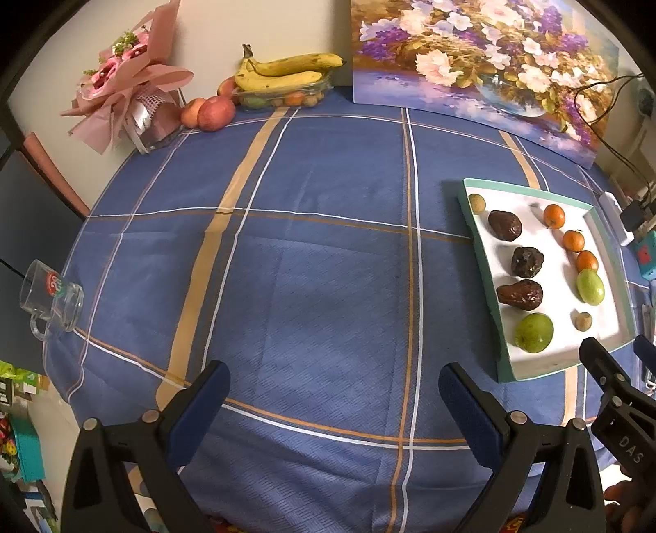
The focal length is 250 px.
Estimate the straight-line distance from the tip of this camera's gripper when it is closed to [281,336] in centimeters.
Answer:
10.4

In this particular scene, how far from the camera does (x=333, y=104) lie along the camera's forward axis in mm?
379

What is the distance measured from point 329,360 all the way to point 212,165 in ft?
1.11

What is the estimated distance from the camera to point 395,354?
21.1 centimetres

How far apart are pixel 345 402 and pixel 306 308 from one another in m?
0.09

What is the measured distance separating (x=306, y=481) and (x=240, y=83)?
0.59 meters

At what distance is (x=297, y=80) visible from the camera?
334 millimetres

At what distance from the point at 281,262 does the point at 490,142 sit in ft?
1.32

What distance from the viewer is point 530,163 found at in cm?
29.5

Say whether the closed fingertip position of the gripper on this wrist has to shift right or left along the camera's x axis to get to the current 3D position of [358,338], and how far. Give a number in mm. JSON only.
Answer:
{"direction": "right", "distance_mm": 24}

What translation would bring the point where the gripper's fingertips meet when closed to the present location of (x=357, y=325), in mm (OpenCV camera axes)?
(24, -1, 93)

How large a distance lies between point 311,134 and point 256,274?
24.5cm

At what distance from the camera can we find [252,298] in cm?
24.0

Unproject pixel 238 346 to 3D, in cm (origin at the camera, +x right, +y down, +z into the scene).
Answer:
(-8.8, 5.5, 22.1)

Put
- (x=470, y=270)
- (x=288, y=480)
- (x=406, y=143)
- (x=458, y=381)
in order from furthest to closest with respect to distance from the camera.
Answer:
(x=406, y=143) > (x=470, y=270) > (x=288, y=480) > (x=458, y=381)

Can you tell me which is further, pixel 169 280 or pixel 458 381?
pixel 169 280

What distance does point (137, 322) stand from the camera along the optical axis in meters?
0.24

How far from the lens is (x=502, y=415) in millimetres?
63

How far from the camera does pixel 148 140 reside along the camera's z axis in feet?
1.20

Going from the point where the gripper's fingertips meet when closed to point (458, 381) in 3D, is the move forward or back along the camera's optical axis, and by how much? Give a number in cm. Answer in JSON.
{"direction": "back", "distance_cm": 4.3}

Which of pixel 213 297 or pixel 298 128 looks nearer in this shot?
pixel 213 297

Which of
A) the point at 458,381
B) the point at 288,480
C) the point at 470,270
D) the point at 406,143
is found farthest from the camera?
the point at 406,143

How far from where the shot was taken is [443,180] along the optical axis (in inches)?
11.22

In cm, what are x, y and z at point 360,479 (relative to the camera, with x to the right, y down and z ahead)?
(2.4, 16.0, 16.5)

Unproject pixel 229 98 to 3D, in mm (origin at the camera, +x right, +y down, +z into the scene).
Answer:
(-199, -371, 359)

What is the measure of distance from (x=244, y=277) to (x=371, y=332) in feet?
0.45

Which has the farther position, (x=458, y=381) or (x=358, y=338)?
(x=358, y=338)
